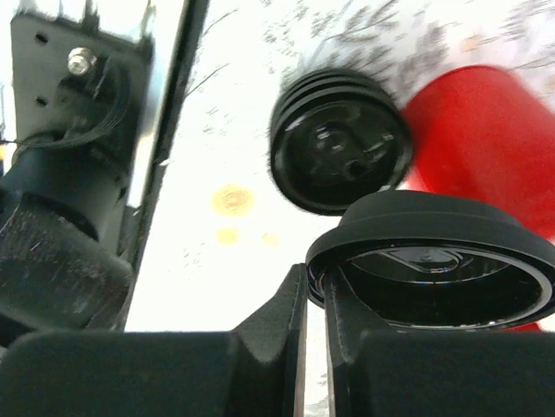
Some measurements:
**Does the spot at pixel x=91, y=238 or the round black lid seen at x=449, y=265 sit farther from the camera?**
the spot at pixel x=91, y=238

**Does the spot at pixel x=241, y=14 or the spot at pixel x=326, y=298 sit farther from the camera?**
the spot at pixel x=241, y=14

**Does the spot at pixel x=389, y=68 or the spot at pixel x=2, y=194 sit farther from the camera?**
the spot at pixel x=389, y=68

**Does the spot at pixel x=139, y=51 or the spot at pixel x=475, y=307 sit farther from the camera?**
the spot at pixel x=139, y=51

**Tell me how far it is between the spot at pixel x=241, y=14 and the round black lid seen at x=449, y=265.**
182 mm

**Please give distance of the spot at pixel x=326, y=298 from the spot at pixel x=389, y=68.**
204 mm

